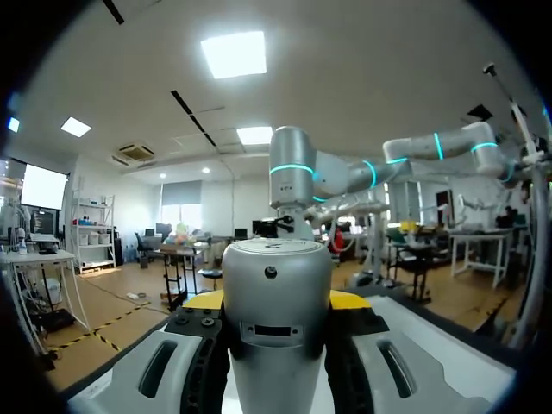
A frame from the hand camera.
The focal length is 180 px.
1. How far back from the lens is the probe seen at x=277, y=302 (cm)? Just the number.
7
2. The spot at x=423, y=191 is how far from the camera (cm)? Just the number.
414
3. The probe seen at x=277, y=302 is how far from the spot at x=190, y=193 (cm)? Just the number.
542
4. Nearer to camera: the spot at x=186, y=72, or the spot at x=190, y=193?
spot at x=186, y=72
5. whats closer to the camera the spot at x=261, y=135 or the spot at x=258, y=104
spot at x=258, y=104
